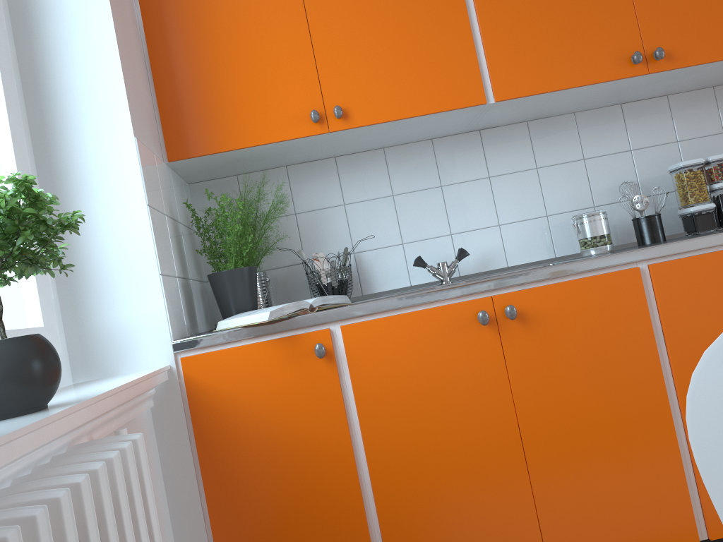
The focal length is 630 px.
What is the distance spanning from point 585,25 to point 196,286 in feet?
5.06

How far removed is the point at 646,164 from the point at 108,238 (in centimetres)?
196

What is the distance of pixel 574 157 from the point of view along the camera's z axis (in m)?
2.39

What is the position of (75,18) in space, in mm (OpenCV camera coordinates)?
(-713, -656, 1672)

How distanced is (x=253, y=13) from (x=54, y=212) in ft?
2.94

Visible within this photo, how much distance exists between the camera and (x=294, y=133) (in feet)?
6.53

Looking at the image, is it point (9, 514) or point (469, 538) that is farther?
point (469, 538)

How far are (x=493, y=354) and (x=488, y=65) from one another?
3.15 ft

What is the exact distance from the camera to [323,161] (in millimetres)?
2352

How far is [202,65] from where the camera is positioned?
6.54 ft

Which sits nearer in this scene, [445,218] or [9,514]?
[9,514]

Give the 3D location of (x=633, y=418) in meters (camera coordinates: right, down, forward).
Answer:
(0.77, 0.41, 1.66)

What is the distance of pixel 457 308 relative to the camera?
166 cm

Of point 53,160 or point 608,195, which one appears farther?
point 608,195

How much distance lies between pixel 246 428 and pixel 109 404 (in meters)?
0.51

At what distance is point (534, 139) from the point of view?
2.39m

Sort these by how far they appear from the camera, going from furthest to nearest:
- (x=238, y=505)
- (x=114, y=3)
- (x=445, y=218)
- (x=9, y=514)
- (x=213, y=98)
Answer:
1. (x=445, y=218)
2. (x=213, y=98)
3. (x=114, y=3)
4. (x=238, y=505)
5. (x=9, y=514)

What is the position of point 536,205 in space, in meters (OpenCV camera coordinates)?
(0.74, -0.22, 2.37)

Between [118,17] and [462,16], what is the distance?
1061 mm

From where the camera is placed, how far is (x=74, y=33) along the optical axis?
5.48 feet

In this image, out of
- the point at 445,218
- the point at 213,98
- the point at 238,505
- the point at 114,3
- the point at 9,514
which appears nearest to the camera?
the point at 9,514

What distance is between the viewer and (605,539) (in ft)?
5.39

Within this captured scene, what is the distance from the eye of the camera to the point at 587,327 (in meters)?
1.67
